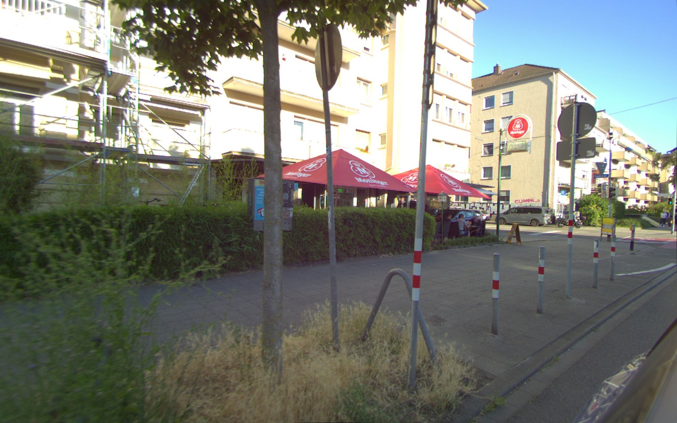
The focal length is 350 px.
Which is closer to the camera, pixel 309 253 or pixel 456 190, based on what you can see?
pixel 309 253

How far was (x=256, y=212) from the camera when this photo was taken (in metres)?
6.94

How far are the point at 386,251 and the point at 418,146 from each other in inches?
453

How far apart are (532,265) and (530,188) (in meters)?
34.1

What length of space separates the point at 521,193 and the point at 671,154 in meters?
60.6

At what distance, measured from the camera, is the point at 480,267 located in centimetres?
822

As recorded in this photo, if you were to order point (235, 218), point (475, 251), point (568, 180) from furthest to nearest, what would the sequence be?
1. point (568, 180)
2. point (475, 251)
3. point (235, 218)

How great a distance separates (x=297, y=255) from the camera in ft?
25.4

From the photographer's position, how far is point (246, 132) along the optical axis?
44.8ft

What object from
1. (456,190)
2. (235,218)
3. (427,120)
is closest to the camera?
(427,120)

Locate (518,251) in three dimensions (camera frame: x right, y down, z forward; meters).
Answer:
(6.19, 1.41, 11.72)

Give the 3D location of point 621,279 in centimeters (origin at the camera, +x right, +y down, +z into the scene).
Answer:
(617, 148, 751)

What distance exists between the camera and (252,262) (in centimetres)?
704

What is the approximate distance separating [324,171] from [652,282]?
782 centimetres

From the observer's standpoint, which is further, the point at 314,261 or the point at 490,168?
the point at 490,168

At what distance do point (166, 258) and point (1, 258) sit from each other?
2.03m

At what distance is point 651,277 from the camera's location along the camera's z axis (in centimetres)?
796

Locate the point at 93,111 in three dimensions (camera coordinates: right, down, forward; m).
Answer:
(-7.74, -2.98, 11.27)

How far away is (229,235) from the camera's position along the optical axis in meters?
6.61

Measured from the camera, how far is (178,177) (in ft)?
43.4

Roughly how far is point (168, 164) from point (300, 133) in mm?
6391

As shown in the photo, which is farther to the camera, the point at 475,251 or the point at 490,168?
the point at 490,168

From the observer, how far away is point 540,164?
37.8 meters
